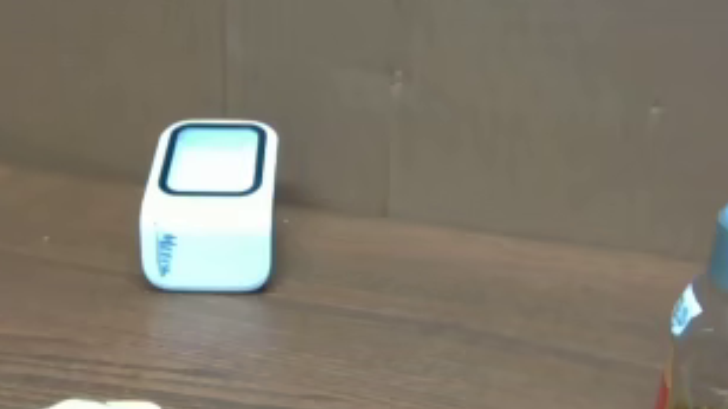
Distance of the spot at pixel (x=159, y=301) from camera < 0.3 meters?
no

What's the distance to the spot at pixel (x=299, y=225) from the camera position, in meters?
~0.636 meters

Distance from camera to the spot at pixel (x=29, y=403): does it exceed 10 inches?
yes

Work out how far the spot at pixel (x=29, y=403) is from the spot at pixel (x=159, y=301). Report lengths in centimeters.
~12.7 centimeters

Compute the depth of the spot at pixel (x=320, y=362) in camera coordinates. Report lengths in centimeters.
~45.0 centimeters

